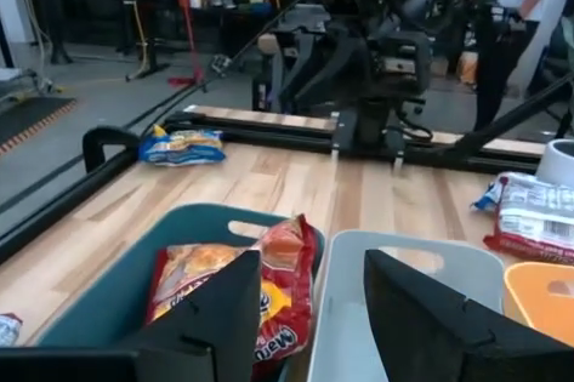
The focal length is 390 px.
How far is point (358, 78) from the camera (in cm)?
37.8
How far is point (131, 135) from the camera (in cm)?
62.5
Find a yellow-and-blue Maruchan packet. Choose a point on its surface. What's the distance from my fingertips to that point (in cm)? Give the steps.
Where the fingertips would meet: pixel (311, 269), depth ≈ 11.0 cm
Yellow-and-blue Maruchan packet: pixel (189, 147), depth ≈ 60.8 cm
Ahead = object depth − fingertip depth = 60.8 − 11.0 = 49.8 cm
Right of the fingertips ≈ -14.2 cm
Down from the fingertips ≈ -10.1 cm
Straight-line distance = √(ahead² + right² + down²) = √(49.8² + (-14.2)² + (-10.1)²) = 52.8 cm
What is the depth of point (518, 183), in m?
0.499
